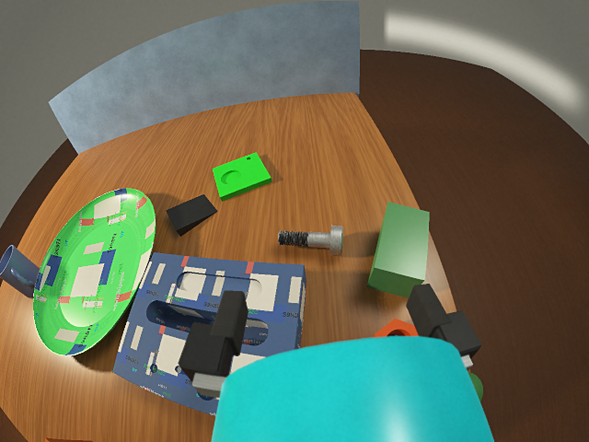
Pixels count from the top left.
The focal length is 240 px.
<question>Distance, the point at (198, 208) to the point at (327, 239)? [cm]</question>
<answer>18.0</answer>
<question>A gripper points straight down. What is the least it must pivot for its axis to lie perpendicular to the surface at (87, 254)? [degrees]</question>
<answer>0</answer>
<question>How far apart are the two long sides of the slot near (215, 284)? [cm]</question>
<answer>1.9</answer>
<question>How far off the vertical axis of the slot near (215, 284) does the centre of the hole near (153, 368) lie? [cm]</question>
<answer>9.4</answer>
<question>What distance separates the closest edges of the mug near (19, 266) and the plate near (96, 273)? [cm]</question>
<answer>1.8</answer>
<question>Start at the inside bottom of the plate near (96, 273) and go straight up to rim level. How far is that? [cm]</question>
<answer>2.7</answer>
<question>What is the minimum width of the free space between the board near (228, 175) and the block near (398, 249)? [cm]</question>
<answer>15.7</answer>
